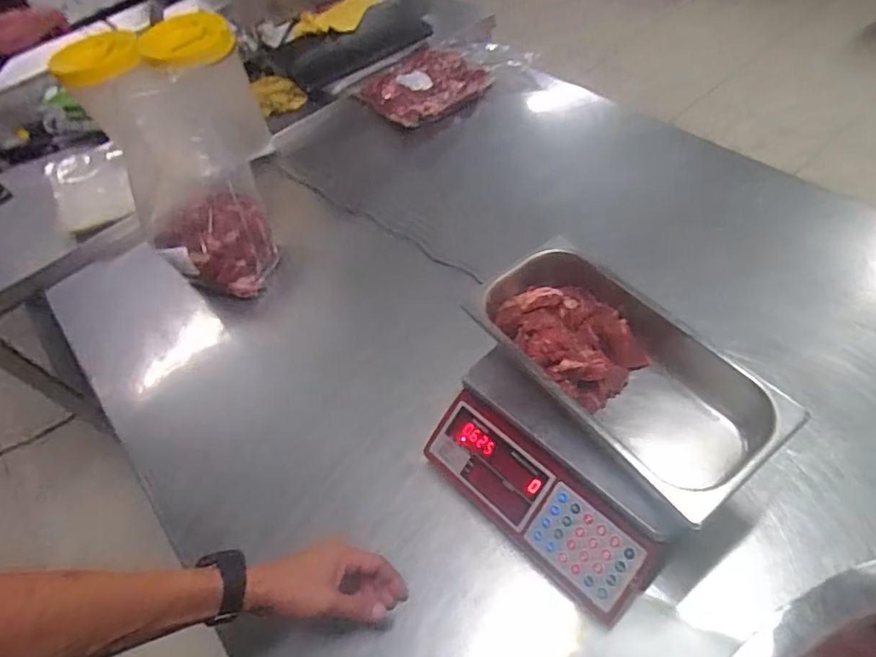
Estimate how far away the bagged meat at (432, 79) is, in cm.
128.2
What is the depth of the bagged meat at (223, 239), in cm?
95.1
